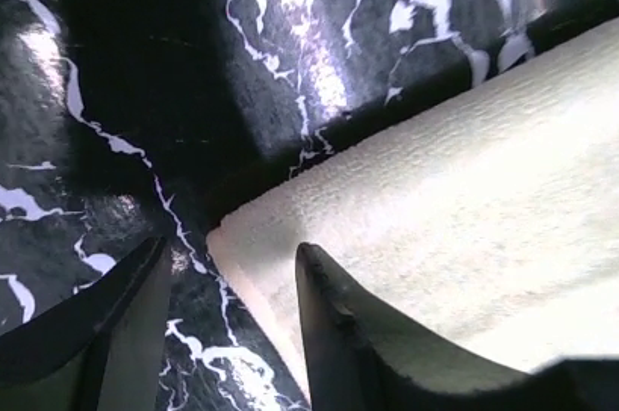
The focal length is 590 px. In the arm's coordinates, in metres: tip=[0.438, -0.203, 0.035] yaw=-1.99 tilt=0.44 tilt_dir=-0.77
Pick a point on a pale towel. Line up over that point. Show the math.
Pale towel: pixel (538, 216)
Spot straight below the gripper: (223, 223)
Error right in the picture ≈ 0.093 m
Error up in the picture ≈ -0.002 m
Picture right, in the arm's axes = (cos(yaw), sin(yaw)) = (cos(-1.99), sin(-1.99)) = (-0.407, -0.913)
Picture up, in the arm's axes = (-sin(yaw), cos(yaw)) = (0.913, -0.407)
Move = error right × picture right + error up × picture up = 0.093 × (-0.407, -0.913) + (-0.002) × (0.913, -0.407) = (-0.040, -0.084) m
Goal = tip + move = (0.438, -0.203) + (-0.040, -0.084) = (0.398, -0.287) m
Distance to move = √((-0.040)² + (-0.084)²) = 0.093 m
Lined up before moving (within 0.02 m)? 0.093 ≥ 0.02, so no
